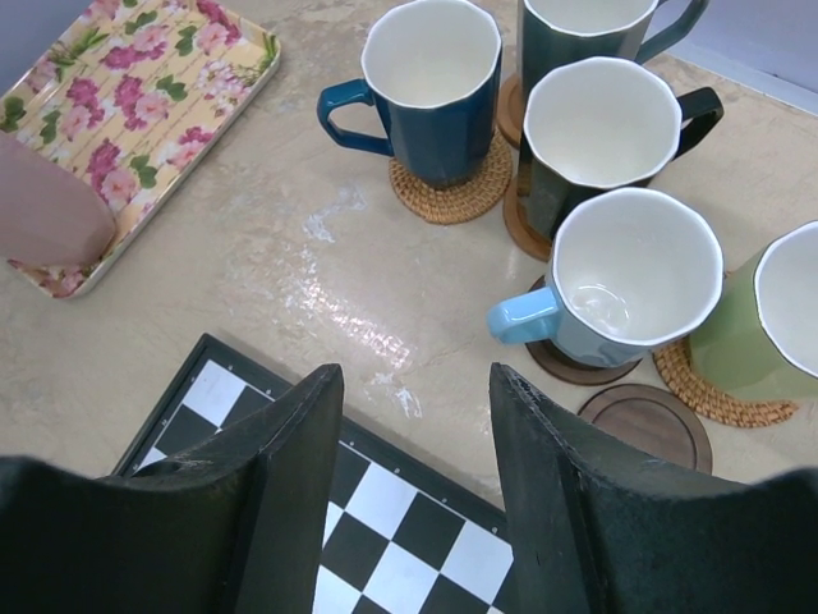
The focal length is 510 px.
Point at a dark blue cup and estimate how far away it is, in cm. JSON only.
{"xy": [430, 58], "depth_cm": 30.9}
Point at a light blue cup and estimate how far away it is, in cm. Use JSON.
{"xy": [637, 261], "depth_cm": 28.5}
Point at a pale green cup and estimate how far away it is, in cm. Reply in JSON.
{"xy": [754, 348], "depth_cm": 24.0}
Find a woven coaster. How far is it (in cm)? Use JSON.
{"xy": [462, 204], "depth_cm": 39.2}
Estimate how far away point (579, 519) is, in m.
0.065
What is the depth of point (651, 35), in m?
0.427
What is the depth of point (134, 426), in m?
0.380
